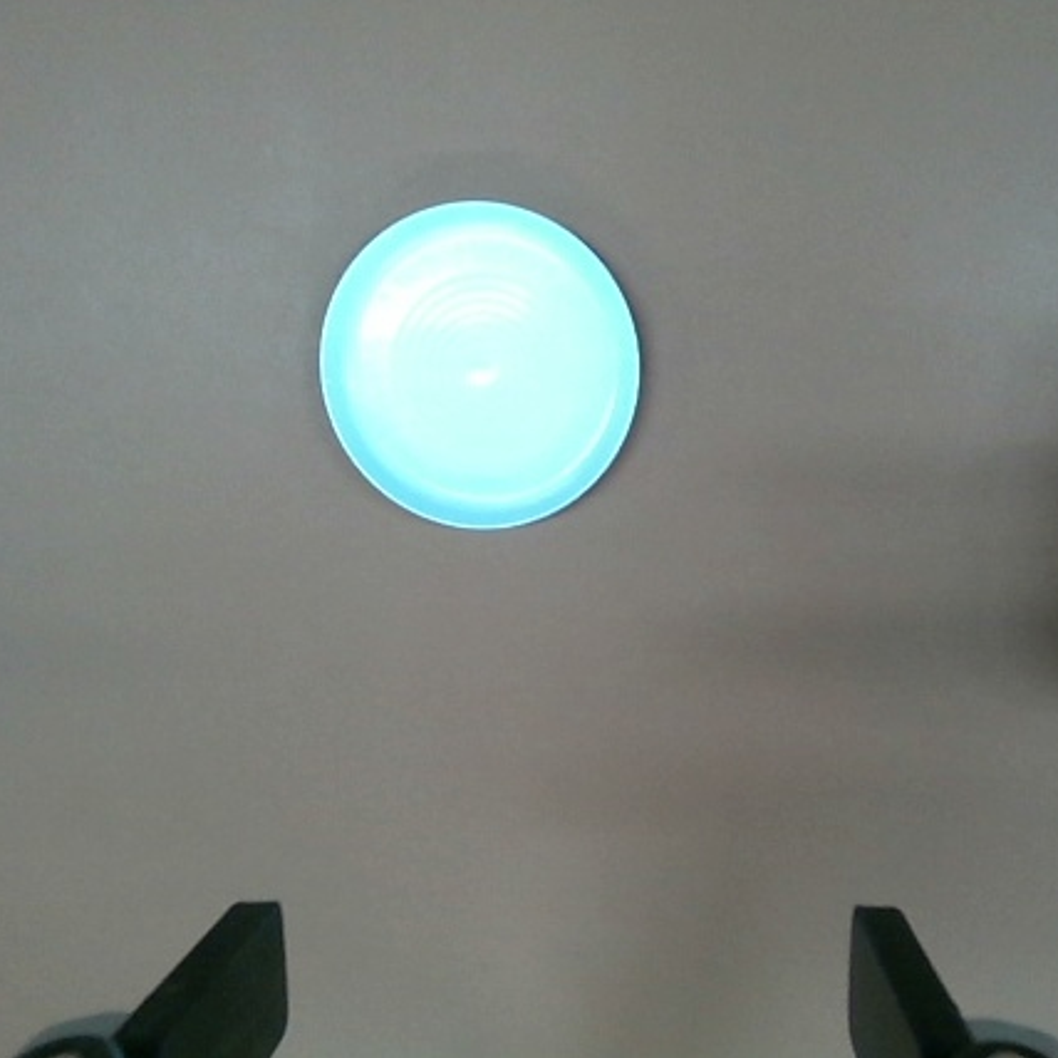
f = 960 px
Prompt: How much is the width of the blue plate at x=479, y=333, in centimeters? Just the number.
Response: 18.7

